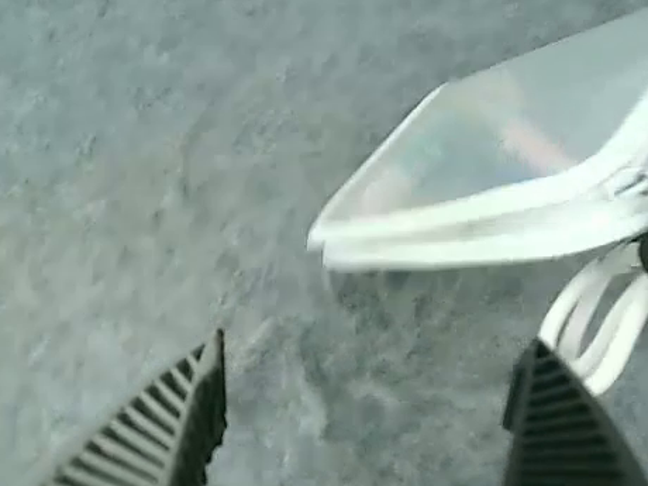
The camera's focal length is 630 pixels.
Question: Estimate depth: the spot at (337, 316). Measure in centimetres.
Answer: around 33.2cm

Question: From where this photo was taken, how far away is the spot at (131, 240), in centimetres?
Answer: around 35.9cm

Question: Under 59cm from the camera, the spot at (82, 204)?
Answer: yes

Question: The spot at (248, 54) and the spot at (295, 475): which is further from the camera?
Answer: the spot at (248, 54)

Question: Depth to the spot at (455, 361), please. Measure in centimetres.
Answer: around 32.2cm

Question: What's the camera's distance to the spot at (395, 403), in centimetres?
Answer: around 31.5cm

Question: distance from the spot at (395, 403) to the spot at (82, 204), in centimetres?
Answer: around 21.1cm

